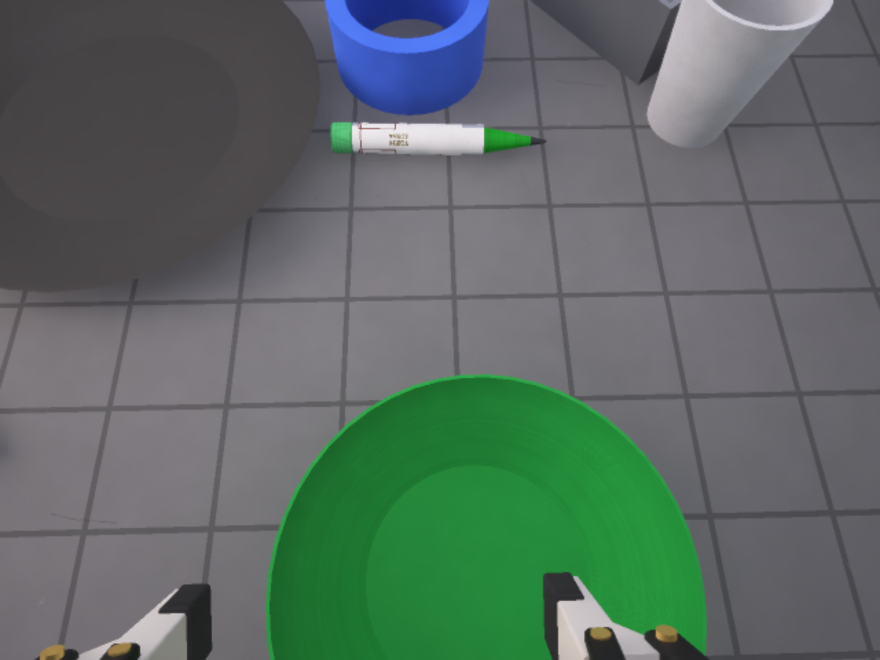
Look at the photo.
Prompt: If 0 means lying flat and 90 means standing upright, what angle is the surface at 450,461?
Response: approximately 45 deg

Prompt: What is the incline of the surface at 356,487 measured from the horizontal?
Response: approximately 52 deg

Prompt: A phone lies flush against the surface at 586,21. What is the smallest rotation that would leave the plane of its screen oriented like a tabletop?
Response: approximately 90 deg

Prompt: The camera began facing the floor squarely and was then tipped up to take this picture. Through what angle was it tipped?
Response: approximately 22 deg

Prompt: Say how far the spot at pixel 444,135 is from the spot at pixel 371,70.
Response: approximately 59 mm

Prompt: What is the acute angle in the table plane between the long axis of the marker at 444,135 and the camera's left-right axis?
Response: approximately 1 deg

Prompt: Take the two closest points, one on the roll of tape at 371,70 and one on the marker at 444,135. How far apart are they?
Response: approximately 18 mm

